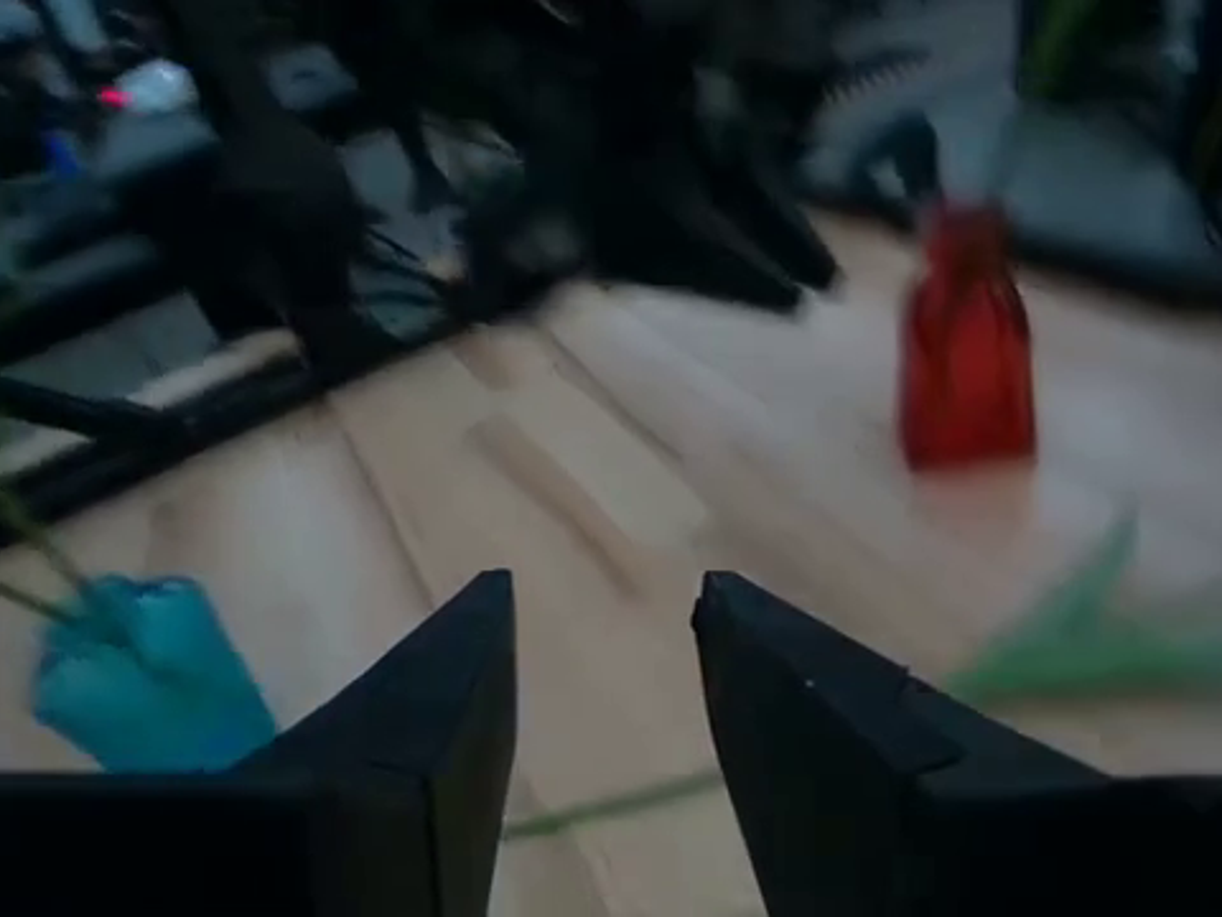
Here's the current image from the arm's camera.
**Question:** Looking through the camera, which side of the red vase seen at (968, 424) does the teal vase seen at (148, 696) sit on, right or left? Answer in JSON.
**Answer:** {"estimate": "left"}

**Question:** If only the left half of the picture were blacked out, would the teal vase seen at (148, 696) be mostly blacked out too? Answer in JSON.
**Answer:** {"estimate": "yes"}

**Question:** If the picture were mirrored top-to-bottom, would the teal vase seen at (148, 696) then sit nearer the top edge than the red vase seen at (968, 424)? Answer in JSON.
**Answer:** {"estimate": "yes"}

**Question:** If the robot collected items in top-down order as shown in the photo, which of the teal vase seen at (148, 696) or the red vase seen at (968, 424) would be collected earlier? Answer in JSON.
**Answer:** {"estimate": "the red vase"}

